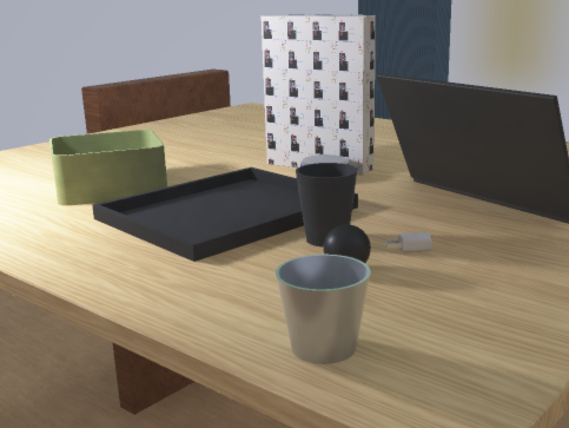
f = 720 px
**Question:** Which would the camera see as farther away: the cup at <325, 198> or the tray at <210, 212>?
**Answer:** tray

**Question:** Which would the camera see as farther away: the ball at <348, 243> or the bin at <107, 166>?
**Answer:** bin

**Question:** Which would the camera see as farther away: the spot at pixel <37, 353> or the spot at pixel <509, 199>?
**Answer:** spot at pixel <37, 353>

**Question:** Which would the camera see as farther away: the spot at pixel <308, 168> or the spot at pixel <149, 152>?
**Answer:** spot at pixel <149, 152>

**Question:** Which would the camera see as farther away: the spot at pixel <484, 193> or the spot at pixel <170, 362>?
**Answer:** spot at pixel <484, 193>

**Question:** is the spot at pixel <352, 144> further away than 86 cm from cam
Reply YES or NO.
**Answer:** YES

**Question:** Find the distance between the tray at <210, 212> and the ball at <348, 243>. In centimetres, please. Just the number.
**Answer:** 32.3

